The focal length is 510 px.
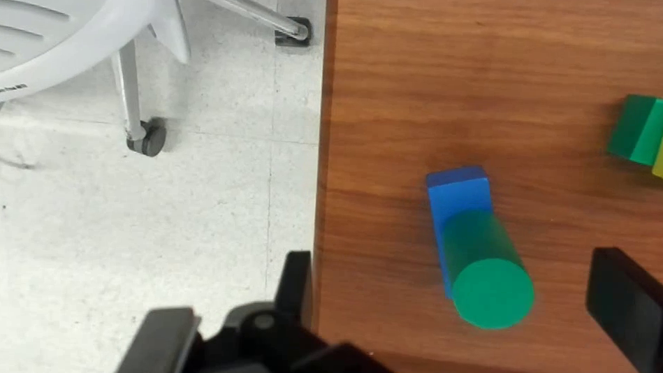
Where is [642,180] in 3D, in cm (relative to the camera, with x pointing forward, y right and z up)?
(24.9, 15.7, 0.3)

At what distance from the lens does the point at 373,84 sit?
0.260m

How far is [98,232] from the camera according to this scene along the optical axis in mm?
1185

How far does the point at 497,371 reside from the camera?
0.286 metres

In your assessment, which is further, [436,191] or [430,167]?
[430,167]

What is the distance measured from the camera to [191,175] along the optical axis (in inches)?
44.16

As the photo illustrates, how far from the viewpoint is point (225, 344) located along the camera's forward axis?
0.370 feet

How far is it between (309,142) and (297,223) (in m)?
0.175

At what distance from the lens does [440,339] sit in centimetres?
28.8

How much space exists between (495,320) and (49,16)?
0.500 meters

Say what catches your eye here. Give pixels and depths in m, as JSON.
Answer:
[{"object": "oblong blue block", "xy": [461, 195], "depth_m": 0.235}, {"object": "green cylindrical block", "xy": [489, 272], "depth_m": 0.177}]

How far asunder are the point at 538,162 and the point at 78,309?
1.234 metres

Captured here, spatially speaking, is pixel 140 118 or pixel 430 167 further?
pixel 140 118

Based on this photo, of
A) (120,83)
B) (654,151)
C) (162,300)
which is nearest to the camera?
(654,151)

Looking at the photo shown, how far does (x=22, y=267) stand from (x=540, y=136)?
1.301 meters

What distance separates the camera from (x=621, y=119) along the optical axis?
0.240 metres

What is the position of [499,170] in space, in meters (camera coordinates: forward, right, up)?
(0.259, 0.086, 0.008)

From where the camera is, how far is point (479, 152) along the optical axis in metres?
0.259
